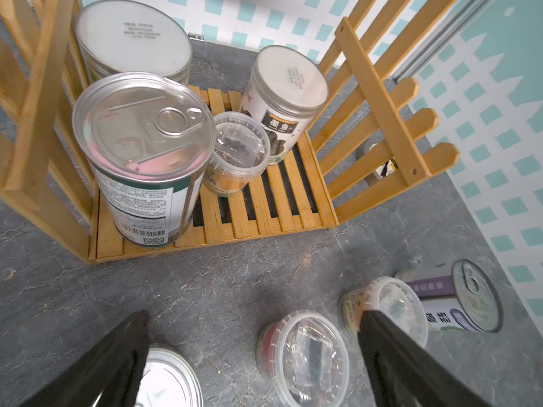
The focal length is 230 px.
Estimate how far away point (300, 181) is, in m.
0.319
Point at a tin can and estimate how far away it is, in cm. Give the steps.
Location: (286, 94)
Edges: (248, 81), (307, 125)
Span in the image = sqrt((307 - 248)**2 + (125 - 81)**2) = 74 px
Real span ~ 7.5 cm
Depth = focal length * real span / span in the image = 230 * 7.5 / 74 = 23.3 cm
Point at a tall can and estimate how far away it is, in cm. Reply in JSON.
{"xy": [455, 291], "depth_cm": 25.1}
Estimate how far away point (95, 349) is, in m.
0.074
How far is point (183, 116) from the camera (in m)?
0.145
